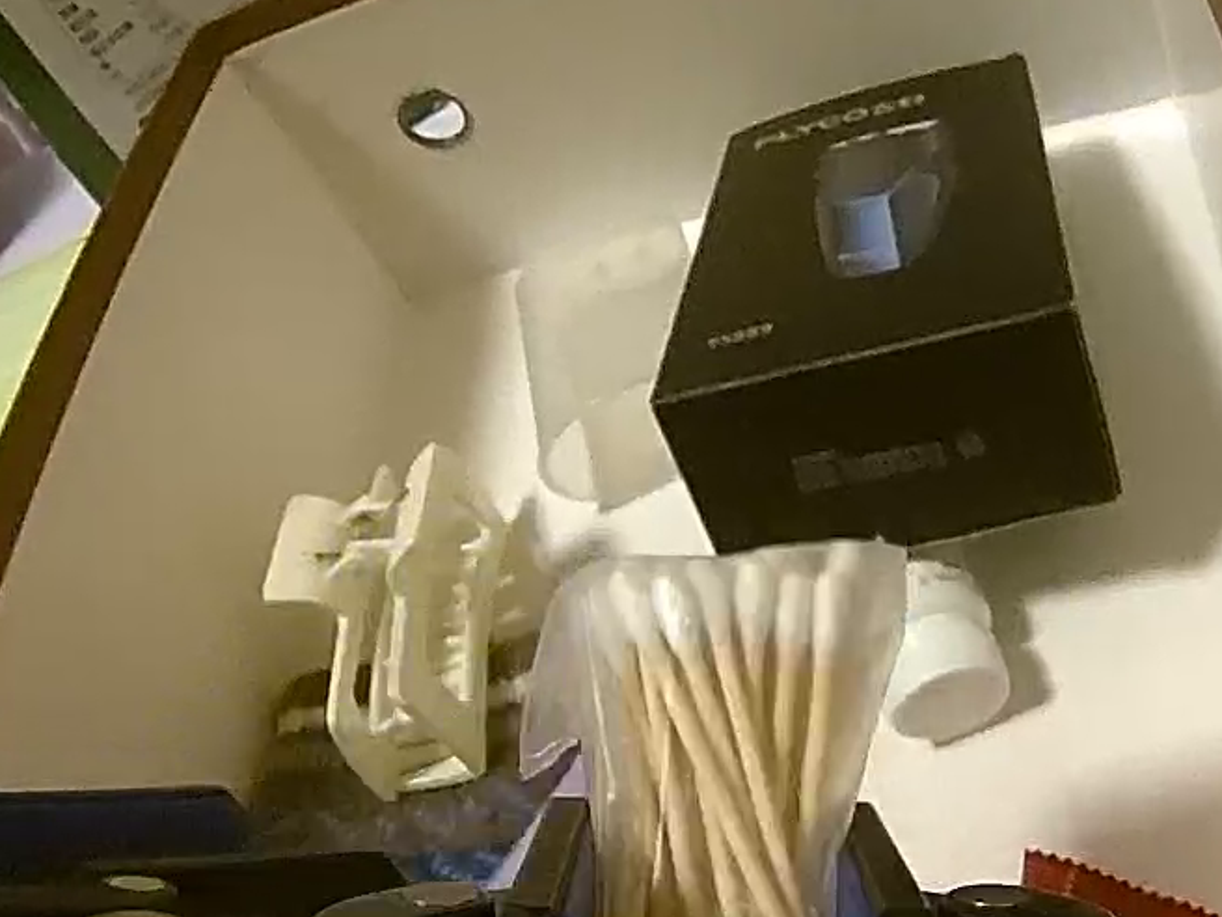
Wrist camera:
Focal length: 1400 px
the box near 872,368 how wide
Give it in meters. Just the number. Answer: 0.078
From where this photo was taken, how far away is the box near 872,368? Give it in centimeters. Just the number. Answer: 24.1
